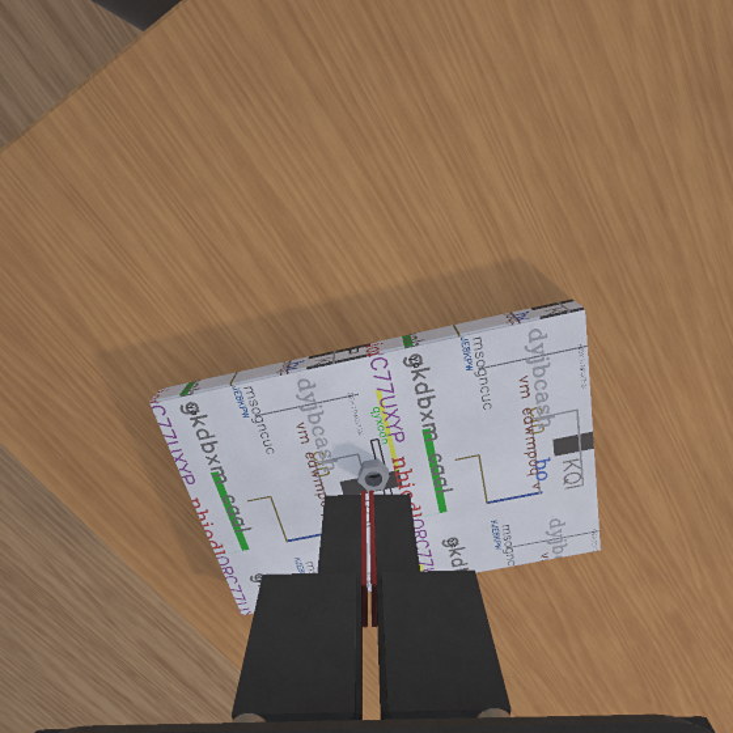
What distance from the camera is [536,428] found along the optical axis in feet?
0.769

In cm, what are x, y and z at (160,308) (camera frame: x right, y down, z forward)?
(-9.2, -2.6, 22.5)

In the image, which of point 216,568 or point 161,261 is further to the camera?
point 216,568

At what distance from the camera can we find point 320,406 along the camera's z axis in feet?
0.750

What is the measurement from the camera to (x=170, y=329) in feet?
0.750

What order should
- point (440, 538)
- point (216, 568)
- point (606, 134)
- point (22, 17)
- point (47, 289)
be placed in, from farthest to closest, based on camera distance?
point (22, 17), point (216, 568), point (440, 538), point (47, 289), point (606, 134)

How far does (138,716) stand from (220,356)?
1.495 meters

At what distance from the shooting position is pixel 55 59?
29.49 inches

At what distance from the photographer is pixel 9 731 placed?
1.318 meters

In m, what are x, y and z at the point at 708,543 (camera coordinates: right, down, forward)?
(0.189, 0.098, 0.279)

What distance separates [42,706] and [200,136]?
64.15 inches

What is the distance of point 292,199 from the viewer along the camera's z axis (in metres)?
0.208

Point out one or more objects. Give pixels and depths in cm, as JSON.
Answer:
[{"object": "nut", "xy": [373, 482], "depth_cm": 24.1}, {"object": "book", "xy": [412, 411], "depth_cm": 23.0}]

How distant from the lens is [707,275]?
222mm

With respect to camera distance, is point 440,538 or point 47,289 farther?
point 440,538

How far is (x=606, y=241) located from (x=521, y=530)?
14.5cm

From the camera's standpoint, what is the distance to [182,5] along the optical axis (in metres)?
0.183

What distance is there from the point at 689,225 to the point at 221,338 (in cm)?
20.9
